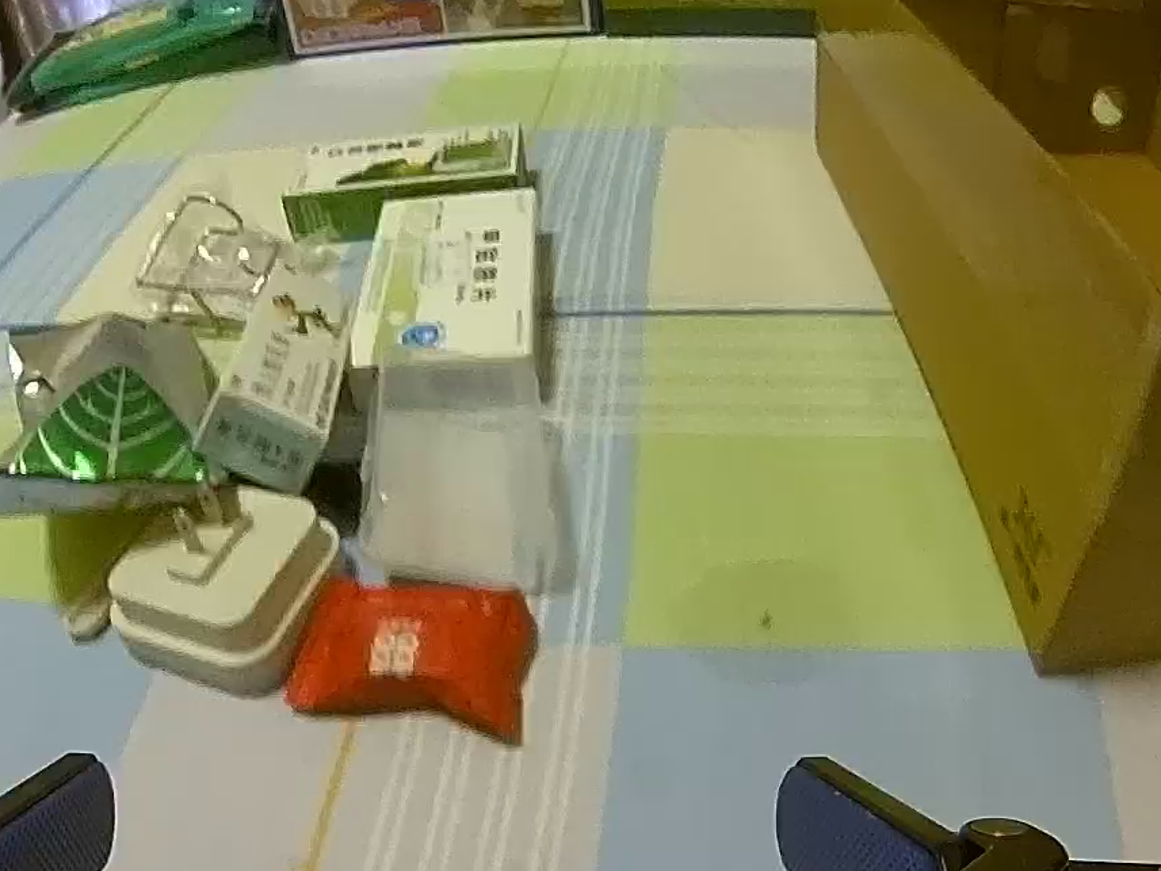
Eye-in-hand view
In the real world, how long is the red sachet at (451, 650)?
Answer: 67 mm
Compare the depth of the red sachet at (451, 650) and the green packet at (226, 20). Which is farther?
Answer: the green packet
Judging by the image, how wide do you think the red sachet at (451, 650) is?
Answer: 37 mm
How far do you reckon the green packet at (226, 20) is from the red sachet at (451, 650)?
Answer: 564 mm
